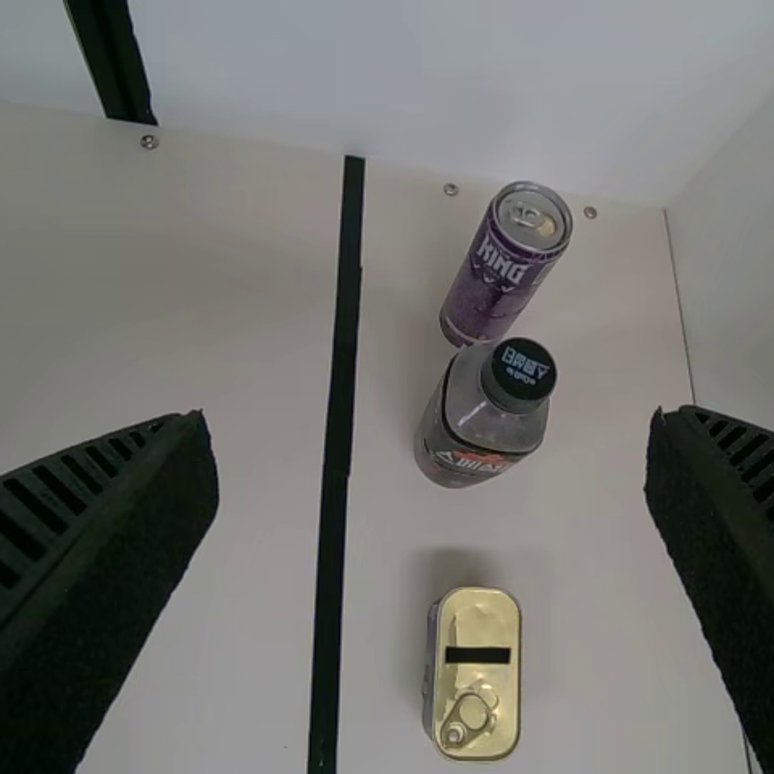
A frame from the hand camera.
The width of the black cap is 4.1 centimeters.
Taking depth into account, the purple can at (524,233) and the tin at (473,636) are 25.9 centimeters apart.
